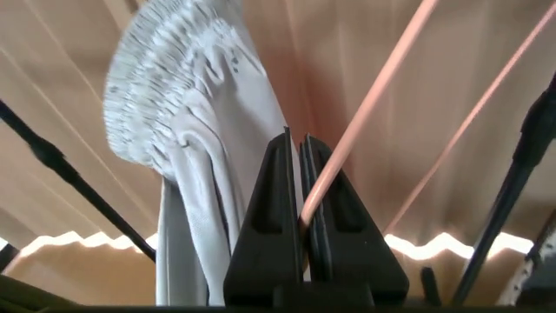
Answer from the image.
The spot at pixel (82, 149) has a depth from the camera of 28 inches.
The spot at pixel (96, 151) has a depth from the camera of 28 inches.
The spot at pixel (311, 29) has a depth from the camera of 20 inches.
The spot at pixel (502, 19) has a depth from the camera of 18 inches.
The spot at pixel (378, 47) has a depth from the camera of 20 inches.
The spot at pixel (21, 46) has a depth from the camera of 20 inches.
